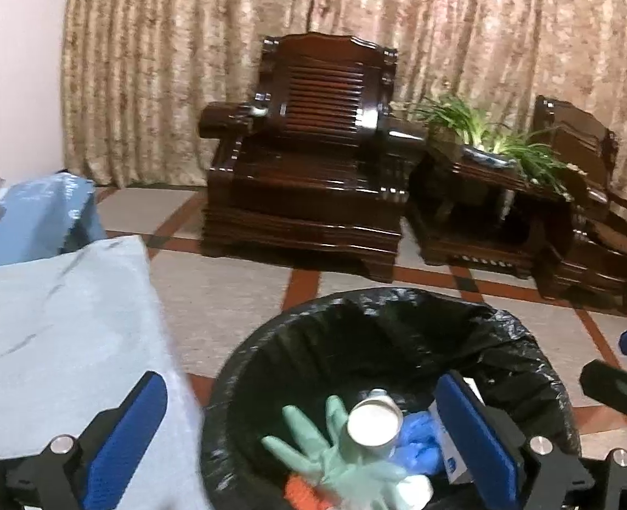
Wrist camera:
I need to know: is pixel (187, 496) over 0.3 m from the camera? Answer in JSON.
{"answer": false}

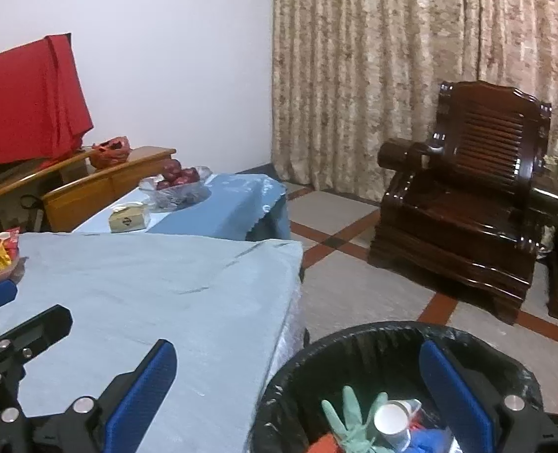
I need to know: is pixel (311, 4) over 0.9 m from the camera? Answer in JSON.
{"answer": true}

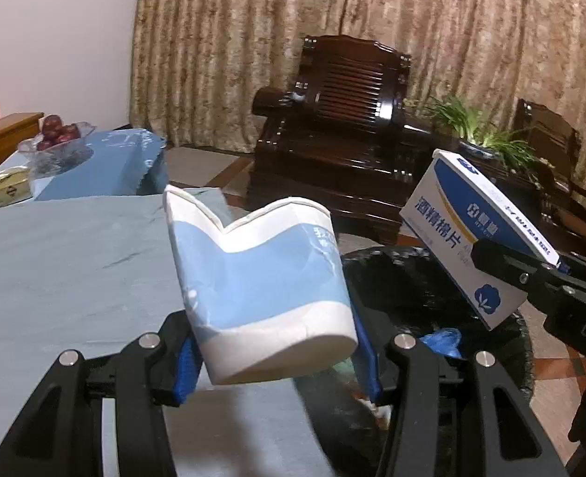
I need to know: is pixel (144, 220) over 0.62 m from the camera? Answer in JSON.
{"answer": false}

